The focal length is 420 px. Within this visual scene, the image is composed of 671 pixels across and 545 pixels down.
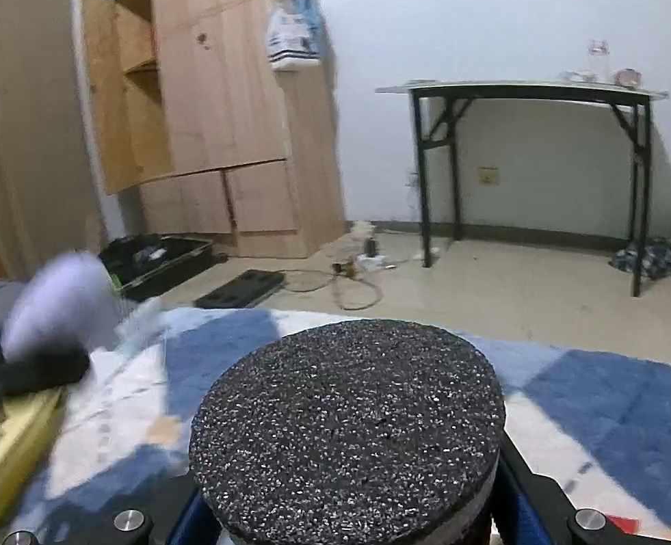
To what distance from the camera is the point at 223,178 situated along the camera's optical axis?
6.701 ft

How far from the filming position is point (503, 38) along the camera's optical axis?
5.292 ft

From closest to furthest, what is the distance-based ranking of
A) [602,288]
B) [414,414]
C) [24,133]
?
[414,414] < [602,288] < [24,133]

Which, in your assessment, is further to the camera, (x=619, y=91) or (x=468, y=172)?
(x=468, y=172)

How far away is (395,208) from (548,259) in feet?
2.69

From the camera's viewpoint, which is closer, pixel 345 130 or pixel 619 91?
pixel 619 91

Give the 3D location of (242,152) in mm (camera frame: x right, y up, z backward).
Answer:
(-435, 572, -1936)

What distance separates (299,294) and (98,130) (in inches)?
62.06

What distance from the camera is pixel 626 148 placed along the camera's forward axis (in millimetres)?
1524

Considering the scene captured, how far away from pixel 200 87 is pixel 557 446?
2157 millimetres

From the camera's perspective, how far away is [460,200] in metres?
2.01

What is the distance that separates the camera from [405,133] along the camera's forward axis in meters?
2.02

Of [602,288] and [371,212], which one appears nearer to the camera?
[602,288]

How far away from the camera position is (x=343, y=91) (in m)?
2.08

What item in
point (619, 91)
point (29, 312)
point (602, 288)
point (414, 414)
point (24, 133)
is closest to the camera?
point (414, 414)

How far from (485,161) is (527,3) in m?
0.80

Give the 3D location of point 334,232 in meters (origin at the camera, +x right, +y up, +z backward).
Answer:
(-0.004, 0.210, -2.226)

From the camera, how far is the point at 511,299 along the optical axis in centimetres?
140.7

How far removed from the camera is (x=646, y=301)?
50.27 inches

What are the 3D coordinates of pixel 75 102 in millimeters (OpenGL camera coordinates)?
(-1532, 1061, -2076)

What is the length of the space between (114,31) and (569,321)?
278.1 centimetres

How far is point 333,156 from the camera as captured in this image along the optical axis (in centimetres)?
216.7

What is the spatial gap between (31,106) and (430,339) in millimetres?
2596
